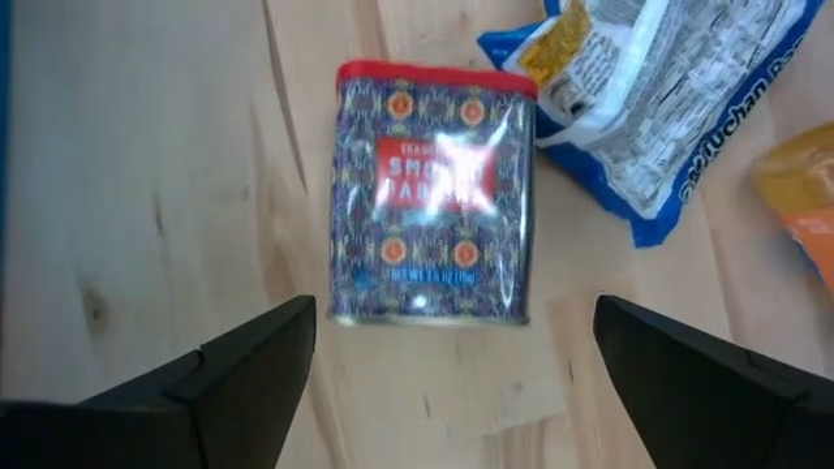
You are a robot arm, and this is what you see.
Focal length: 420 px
Side of the red lid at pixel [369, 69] with respect to the end effector: left or right? The red lid lies to the gripper's left.
What's the planar correction from the current tool axis to the smoked paprika tin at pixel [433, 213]? Roughly is fine. In the plane perpendicular to the gripper's axis, the tool must move to align with the smoked paprika tin by 1 centimeter left and 2 centimeters up.
After going 2 centimeters forward, am I still short of the red lid? Write 1 for yes and 0 for no. 1
